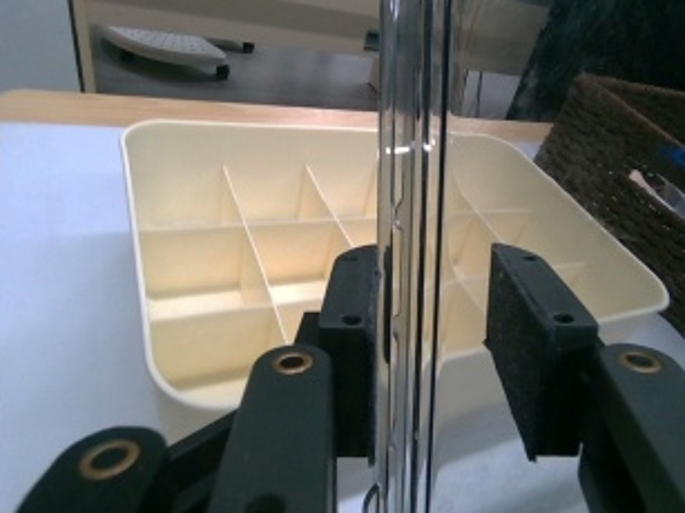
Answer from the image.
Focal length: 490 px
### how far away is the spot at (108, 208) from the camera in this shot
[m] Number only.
0.344

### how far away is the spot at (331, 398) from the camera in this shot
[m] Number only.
0.065

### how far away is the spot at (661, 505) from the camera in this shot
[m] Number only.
0.047

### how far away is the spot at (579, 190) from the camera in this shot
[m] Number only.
0.459

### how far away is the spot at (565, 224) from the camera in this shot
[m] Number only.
0.346

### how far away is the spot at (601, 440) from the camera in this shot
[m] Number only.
0.066

